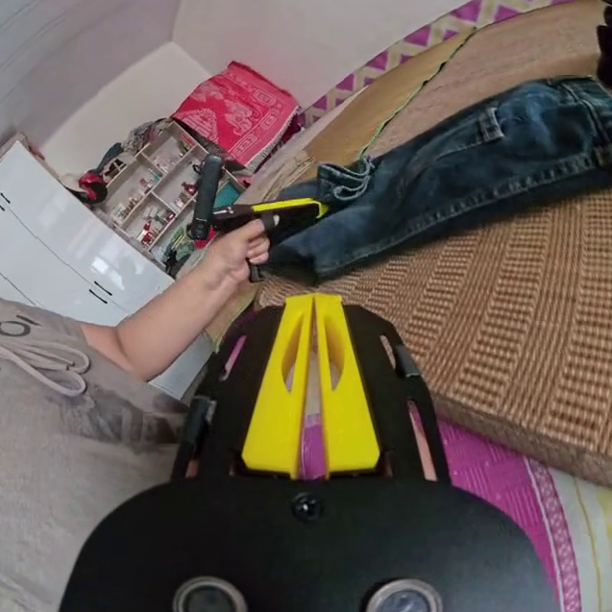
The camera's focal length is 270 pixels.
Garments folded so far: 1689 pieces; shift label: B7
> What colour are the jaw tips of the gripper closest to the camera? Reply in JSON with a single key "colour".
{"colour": "yellow"}
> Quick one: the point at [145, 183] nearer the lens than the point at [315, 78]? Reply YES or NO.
NO
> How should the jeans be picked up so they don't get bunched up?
Grip an edge and lift slowly.
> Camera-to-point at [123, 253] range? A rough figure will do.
2.6 meters
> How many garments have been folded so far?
1689 pieces
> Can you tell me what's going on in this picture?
A person in a grey top uses a hand-held gripper on a pair of jeans lying on a woven surface, with a second gripper in the foreground and white cabinets and a cluttered shelf behind.
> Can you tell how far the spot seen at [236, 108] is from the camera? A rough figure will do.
2.8 meters
